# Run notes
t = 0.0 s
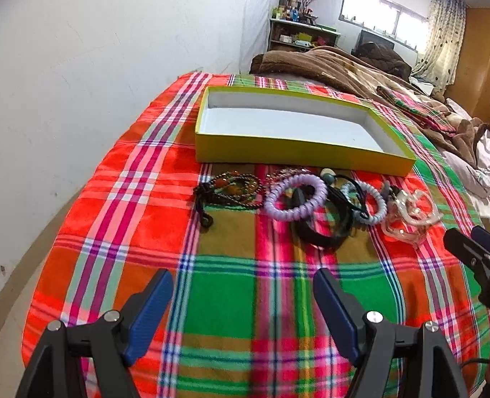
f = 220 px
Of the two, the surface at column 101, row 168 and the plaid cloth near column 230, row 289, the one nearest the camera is the plaid cloth near column 230, row 289.
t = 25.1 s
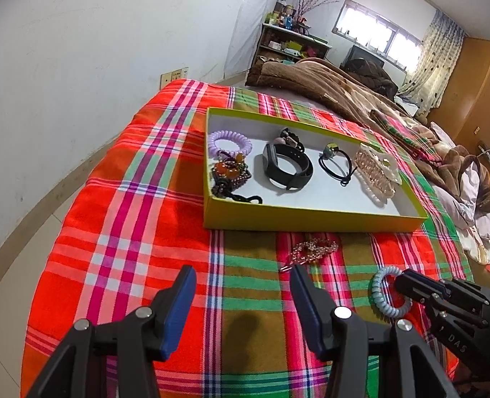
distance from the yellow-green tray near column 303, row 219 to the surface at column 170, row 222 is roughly 10.2 cm
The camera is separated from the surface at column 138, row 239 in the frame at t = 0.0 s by 15.2 cm.
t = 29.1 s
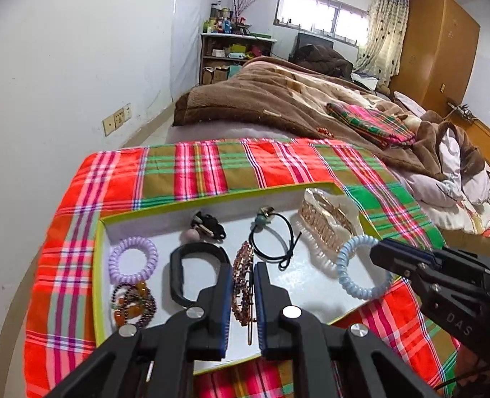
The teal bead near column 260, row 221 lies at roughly 23.2 cm from the camera.
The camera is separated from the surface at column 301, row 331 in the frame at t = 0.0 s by 11.6 cm.
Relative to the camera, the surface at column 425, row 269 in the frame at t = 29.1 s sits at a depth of 10.4 cm.
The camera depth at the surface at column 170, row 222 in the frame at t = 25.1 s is 15.8 cm.
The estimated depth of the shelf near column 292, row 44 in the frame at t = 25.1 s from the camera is 190.2 cm.
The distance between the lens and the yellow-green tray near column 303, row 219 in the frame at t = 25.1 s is 16.6 cm.
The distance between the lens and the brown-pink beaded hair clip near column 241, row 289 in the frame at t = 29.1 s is 11.2 cm.
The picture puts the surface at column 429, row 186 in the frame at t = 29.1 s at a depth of 49.8 cm.
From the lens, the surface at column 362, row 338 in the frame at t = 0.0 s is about 5.9 cm away.
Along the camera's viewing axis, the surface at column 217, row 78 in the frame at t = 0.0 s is 39.9 cm out.
